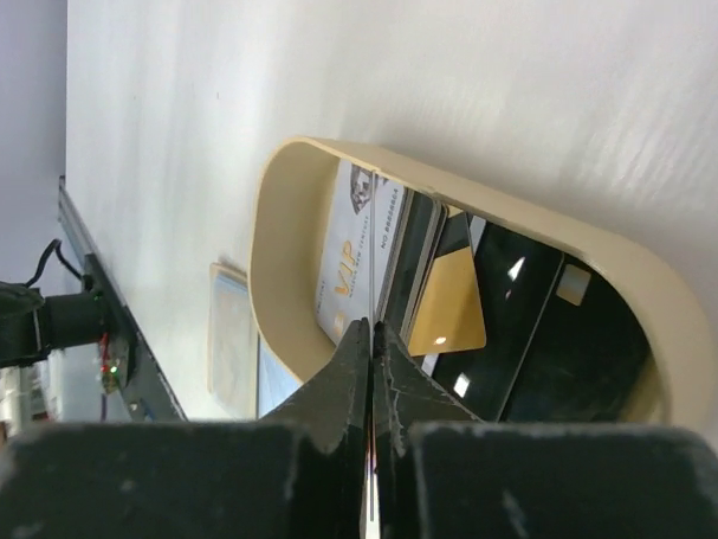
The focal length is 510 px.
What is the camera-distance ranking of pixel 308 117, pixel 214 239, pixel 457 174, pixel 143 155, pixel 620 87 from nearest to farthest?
pixel 620 87, pixel 457 174, pixel 308 117, pixel 214 239, pixel 143 155

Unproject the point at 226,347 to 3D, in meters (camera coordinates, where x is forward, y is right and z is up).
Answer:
(0.361, -0.092, -0.055)

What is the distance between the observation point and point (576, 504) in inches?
1.19

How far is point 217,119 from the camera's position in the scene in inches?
14.28

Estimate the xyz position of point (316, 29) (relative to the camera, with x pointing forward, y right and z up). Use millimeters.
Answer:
(264, -22, 124)

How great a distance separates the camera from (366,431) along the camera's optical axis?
0.244 feet

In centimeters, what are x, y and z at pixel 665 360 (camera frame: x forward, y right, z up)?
(10.4, 6.5, -1.9)

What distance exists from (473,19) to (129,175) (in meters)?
0.445

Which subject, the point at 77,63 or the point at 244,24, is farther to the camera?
the point at 77,63

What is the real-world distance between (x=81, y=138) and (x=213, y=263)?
1.423 feet

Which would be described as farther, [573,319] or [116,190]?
[116,190]

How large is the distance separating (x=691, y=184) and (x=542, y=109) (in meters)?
0.054

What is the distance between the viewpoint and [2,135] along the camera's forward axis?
75.1 cm

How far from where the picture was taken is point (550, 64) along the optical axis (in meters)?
0.165

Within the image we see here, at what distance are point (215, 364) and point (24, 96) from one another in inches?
23.89

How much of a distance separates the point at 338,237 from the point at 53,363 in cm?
96.9

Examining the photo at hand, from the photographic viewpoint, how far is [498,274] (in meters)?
0.168

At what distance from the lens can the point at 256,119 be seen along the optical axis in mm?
319

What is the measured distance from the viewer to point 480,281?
17.4 centimetres

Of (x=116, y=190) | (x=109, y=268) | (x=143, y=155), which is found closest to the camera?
(x=143, y=155)

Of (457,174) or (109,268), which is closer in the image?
(457,174)

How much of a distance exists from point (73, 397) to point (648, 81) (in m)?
0.950

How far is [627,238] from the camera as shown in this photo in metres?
0.149
